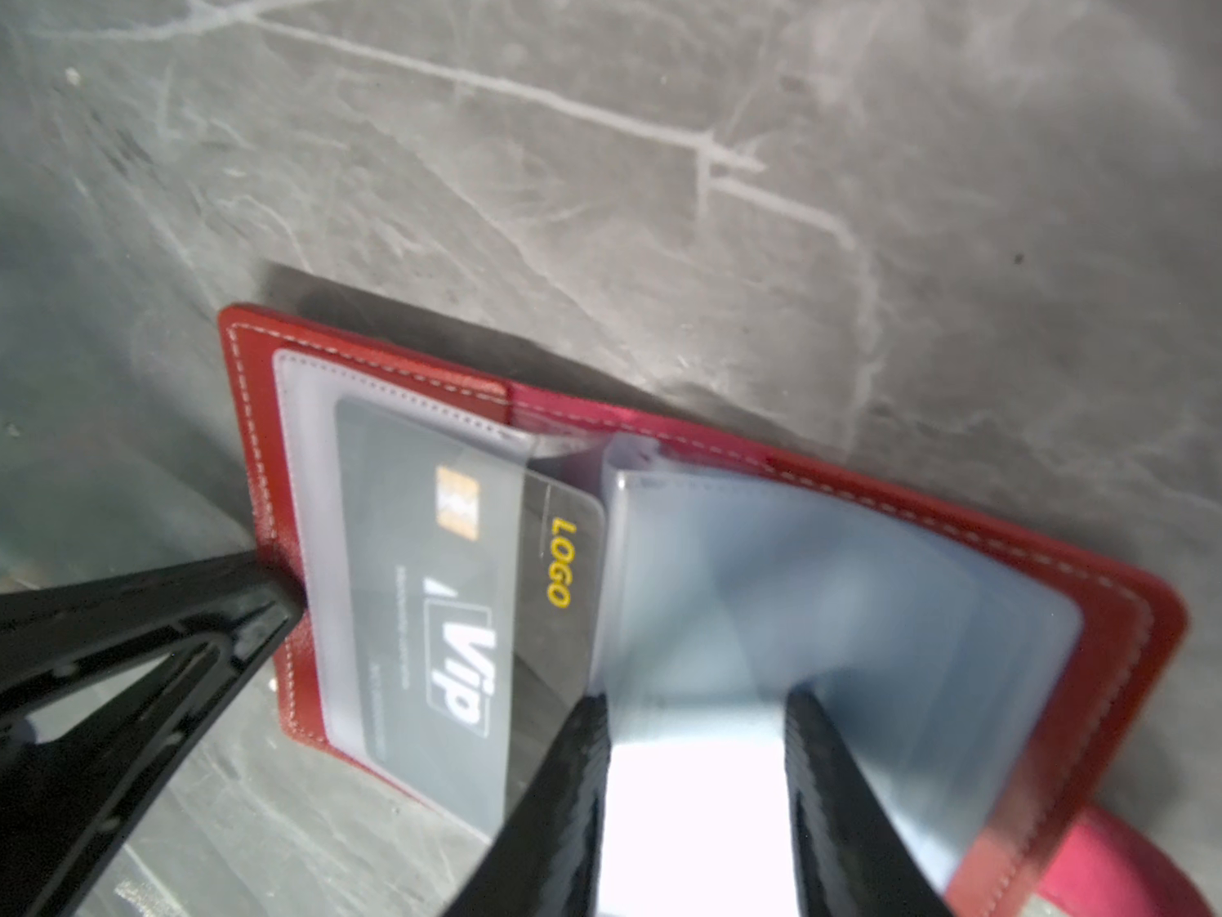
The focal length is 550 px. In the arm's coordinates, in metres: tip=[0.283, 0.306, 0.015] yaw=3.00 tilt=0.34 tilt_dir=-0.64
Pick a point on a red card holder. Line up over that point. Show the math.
Red card holder: at (1118, 617)
Going straight down, the gripper lands at: (684, 722)
Offset right in the picture: about 0.059 m
Offset up in the picture: about 0.030 m
Picture right, in the arm's axes = (cos(yaw), sin(yaw)) = (cos(3.00), sin(3.00)) = (-0.990, 0.141)
Picture up, in the arm's axes = (-sin(yaw), cos(yaw)) = (-0.141, -0.990)
Move = offset right * picture right + offset up * picture up = 0.059 * (-0.990, 0.141) + 0.030 * (-0.141, -0.990) = (-0.063, -0.021) m
New position = tip + move = (0.283, 0.306) + (-0.063, -0.021) = (0.220, 0.285) m
Distance to move = sqrt((-0.063)^2 + (-0.021)^2) = 0.066 m
Lined up before moving (within 0.02 m)? 0.066 >= 0.02, so no
